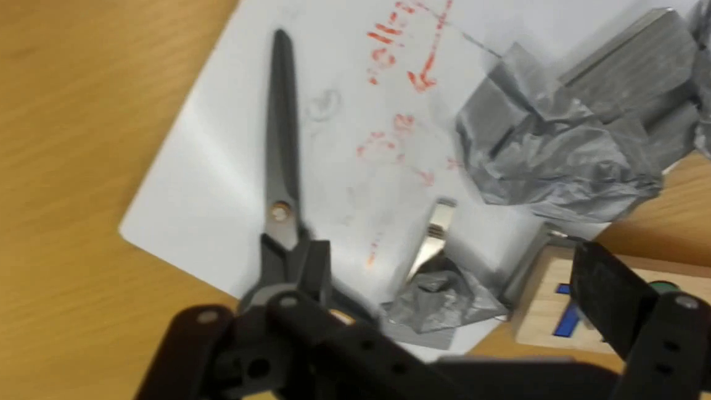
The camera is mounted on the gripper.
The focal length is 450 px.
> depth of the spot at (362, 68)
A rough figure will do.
approx. 19 cm
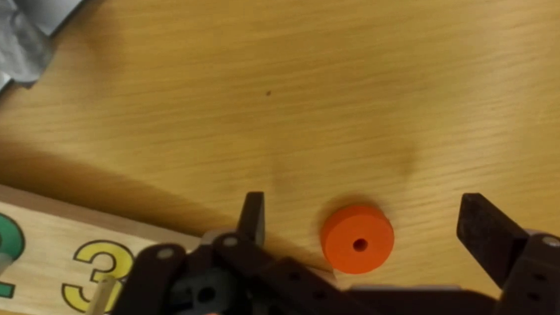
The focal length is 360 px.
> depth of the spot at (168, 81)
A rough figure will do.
approx. 16 cm
